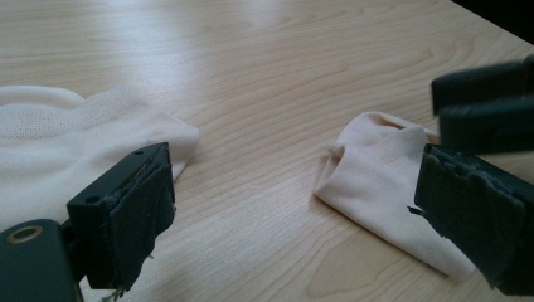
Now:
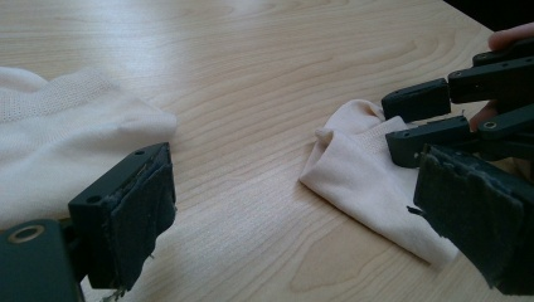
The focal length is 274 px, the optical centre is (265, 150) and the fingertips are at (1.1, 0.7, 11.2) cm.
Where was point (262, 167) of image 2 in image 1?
[279, 176]
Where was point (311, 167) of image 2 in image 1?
[325, 182]
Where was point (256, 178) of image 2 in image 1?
[273, 187]
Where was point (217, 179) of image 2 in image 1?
[237, 188]
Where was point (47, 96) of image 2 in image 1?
[84, 112]
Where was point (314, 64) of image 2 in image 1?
[329, 75]
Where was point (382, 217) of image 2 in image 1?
[398, 228]
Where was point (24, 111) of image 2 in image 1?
[65, 126]
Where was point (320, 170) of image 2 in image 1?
[334, 184]
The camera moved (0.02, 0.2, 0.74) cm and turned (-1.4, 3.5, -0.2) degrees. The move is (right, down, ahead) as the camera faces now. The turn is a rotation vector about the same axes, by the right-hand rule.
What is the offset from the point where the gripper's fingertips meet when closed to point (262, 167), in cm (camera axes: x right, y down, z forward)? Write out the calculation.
Match in image 1: (279, 176)
Lens distortion: small
Without the rotation = (279, 176) rotated by (1.4, -3.5, 0.2) degrees = (262, 169)
Disparity in y = 169 - 167 = 2 px, too small to triangulate
Depth ≈ 15.0 cm
Right of the camera = (x - centre x) × depth / focal length = (262 - 265) × 15.0 / 274 = -0.2 cm
Down from the camera = (y - centre y) × depth / focal length = (167 - 150) × 15.0 / 274 = 0.9 cm
Offset = (right, down, depth) - fingertips = (-0.2, 0.9, 15.0) - (1.1, 0.7, 11.2) = (-1.3, 0.2, 3.8) cm
Between the fingers? no
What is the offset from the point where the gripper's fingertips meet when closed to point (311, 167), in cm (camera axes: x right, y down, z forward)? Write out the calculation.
Match in image 1: (325, 182)
Lens distortion: small
Without the rotation = (325, 182) rotated by (1.4, -3.5, 0.2) degrees = (307, 175)
Disparity in y = 175 - 167 = 8 px, too small to triangulate
Depth ≈ 14.8 cm
Right of the camera = (x - centre x) × depth / focal length = (311 - 265) × 14.8 / 274 = 2.5 cm
Down from the camera = (y - centre y) × depth / focal length = (167 - 150) × 14.8 / 274 = 0.9 cm
Offset = (right, down, depth) - fingertips = (2.5, 0.9, 14.8) - (1.1, 0.7, 11.2) = (1.4, 0.2, 3.6) cm
Between the fingers? no
